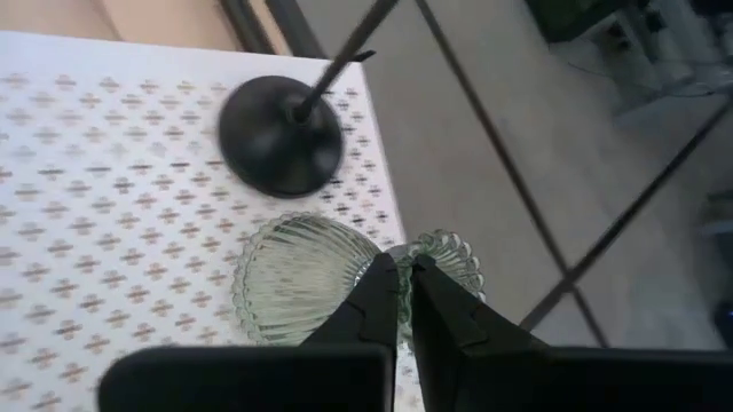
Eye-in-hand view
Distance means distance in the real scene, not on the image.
| distance the spot at (707, 285) to the spot at (100, 334) | 134.4 inches |
| the spot at (18, 251)–the spot at (503, 200) distance | 70.4 inches |
| the spot at (100, 334)/the spot at (503, 200) farther from lens | the spot at (503, 200) |
| the spot at (707, 285) or the spot at (511, 213) in front | the spot at (511, 213) |
| distance the spot at (72, 383) to the spot at (352, 350) | 6.3 inches |
| depth order the spot at (72, 383) vs the spot at (352, 350) - farther | the spot at (72, 383) |
